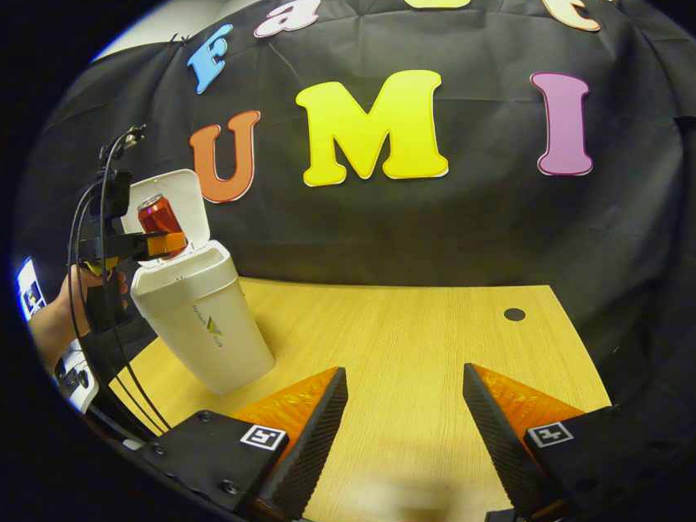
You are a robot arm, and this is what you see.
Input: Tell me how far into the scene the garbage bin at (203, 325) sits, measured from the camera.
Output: 40.6 centimetres
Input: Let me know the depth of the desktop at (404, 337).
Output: 55.0 centimetres
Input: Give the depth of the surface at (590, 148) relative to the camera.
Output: 35.3 centimetres
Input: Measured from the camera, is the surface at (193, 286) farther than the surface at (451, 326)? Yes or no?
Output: no
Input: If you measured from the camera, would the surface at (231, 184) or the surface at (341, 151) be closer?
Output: the surface at (341, 151)
